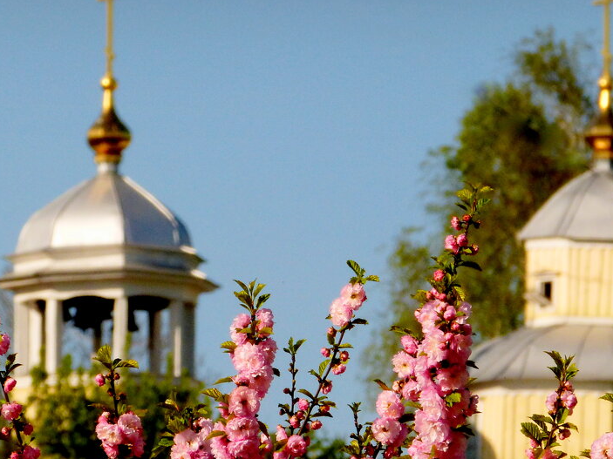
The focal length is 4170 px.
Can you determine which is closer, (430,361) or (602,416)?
(430,361)

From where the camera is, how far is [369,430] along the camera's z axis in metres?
15.3

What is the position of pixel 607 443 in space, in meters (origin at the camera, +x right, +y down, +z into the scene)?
(1.09, 0.78, 15.11)

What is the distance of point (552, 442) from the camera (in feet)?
49.6

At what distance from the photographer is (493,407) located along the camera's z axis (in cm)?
6817

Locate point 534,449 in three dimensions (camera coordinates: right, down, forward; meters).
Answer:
(0.83, 0.80, 15.13)

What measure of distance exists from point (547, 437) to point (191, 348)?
2213 inches

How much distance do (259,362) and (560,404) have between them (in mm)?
1105

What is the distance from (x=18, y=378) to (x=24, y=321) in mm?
3136

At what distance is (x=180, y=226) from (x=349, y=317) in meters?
55.1

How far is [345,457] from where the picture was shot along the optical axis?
55.6 feet

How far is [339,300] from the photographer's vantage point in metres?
15.5

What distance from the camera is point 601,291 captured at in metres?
71.3

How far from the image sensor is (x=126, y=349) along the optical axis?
64.5 m

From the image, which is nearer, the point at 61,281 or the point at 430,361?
the point at 430,361

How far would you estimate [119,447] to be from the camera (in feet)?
52.1

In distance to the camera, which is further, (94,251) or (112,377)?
(94,251)

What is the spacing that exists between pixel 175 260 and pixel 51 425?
6.16m

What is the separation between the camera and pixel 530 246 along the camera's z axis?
242 ft

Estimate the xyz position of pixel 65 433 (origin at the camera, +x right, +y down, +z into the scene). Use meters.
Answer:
(-3.71, 3.14, 64.21)

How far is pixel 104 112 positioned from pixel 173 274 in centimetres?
839
